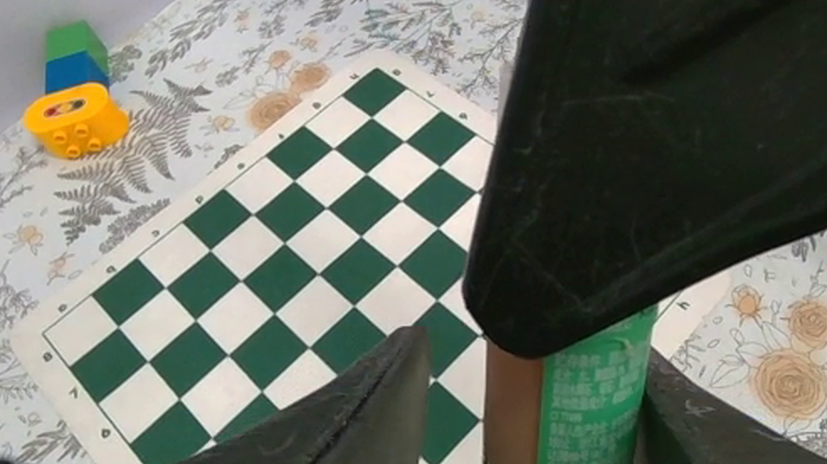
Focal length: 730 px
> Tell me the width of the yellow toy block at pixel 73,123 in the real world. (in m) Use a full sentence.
Side to side, the width of the yellow toy block at pixel 73,123 is about 0.057 m.
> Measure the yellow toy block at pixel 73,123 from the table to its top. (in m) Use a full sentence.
In this pose, the height of the yellow toy block at pixel 73,123 is 0.032 m.
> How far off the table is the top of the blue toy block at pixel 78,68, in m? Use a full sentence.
Measured up from the table, the highest point of the blue toy block at pixel 78,68 is at 0.031 m.
